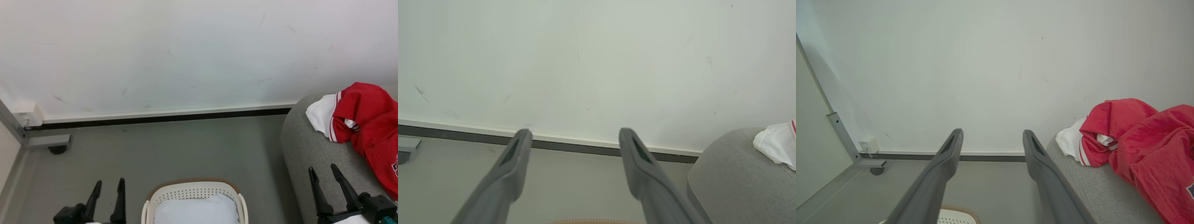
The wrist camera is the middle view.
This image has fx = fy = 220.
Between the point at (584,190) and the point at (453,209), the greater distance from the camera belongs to the point at (584,190).
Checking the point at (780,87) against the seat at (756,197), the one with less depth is the seat at (756,197).
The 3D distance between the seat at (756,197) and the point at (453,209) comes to 72.9 centimetres.
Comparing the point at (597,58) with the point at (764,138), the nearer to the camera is the point at (764,138).
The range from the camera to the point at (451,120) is 67.6 centimetres.
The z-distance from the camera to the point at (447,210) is 51.1 centimetres.
